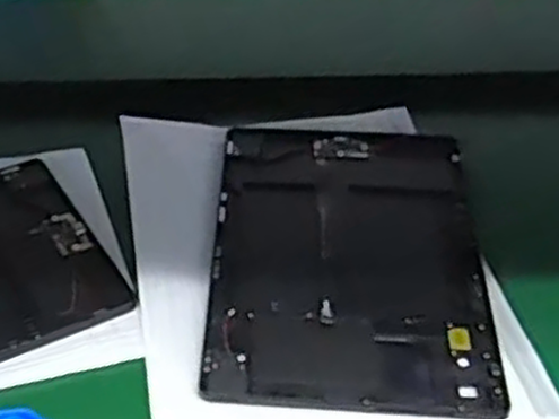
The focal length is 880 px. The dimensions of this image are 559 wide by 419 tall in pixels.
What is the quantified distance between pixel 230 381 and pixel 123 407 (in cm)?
5.8

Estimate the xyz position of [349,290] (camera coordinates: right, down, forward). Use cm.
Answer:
(4.0, 4.8, 52.3)

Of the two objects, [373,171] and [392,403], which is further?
[373,171]

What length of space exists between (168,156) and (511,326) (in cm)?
24.1

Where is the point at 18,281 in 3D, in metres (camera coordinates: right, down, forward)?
(-0.154, 0.042, 0.505)

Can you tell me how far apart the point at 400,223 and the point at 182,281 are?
15.2 cm

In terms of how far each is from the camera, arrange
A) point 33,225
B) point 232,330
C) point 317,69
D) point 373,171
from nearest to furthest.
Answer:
point 232,330
point 33,225
point 373,171
point 317,69

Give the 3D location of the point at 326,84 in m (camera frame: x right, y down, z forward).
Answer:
(0.036, -0.098, 0.723)

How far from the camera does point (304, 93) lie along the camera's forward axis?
0.723 m

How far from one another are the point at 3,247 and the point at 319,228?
0.198 meters

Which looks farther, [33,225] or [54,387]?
[33,225]

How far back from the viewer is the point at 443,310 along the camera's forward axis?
0.512 meters

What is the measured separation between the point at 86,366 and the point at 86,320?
0.035 metres

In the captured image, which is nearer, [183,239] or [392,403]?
[392,403]

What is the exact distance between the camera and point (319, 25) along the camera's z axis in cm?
84.8

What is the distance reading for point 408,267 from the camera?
1.779 feet

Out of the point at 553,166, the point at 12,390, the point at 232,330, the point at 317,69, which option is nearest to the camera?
the point at 12,390

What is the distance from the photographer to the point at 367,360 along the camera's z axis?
0.480 meters

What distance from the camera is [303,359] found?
0.476 m

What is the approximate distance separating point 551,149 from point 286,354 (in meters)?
0.348

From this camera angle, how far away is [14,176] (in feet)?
1.907

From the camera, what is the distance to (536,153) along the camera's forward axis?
28.71 inches

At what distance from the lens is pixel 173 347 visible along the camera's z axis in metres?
0.469
